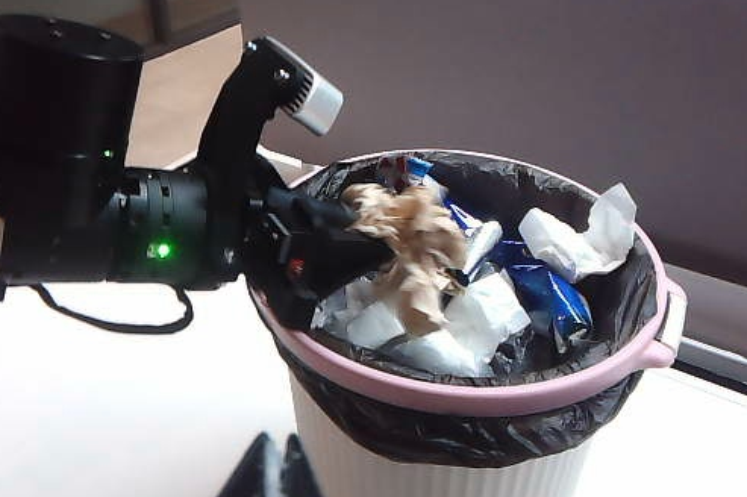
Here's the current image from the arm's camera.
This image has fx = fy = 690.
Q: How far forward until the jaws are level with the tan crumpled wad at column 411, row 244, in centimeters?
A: 26.9 centimeters
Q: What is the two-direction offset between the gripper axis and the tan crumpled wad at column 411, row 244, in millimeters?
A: 48 millimeters right and 172 millimeters down
